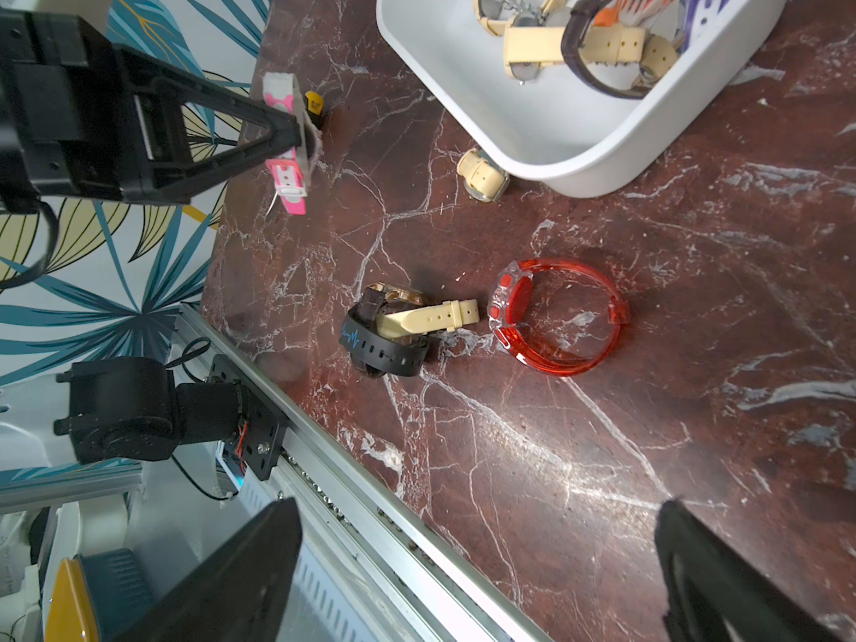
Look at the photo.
Operator: How far away along the pointing direction is the red watch near (557,315) from the gripper fingertips?
(A) 5.7 inches
(B) 4.0 inches
Robot: (A)
Operator: In the wrist view, how should the gripper be shifted to sit in line with the pink watch near (289,174)?
(A) left 4.4 inches, then up 2.2 inches
(B) right 4.4 inches, then down 2.2 inches
(C) right 4.4 inches, then up 2.2 inches
(D) left 4.4 inches, then down 2.2 inches
Robot: (A)
Operator: so is the red watch near (557,315) left of the tool tip or what
(A) Yes
(B) No
Robot: (B)
Operator: Along the gripper's pointing direction, how far is the fingertip plane from the pink watch near (289,174)?
(A) 4.3 inches
(B) 10.7 inches
(C) 6.8 inches
Robot: (C)
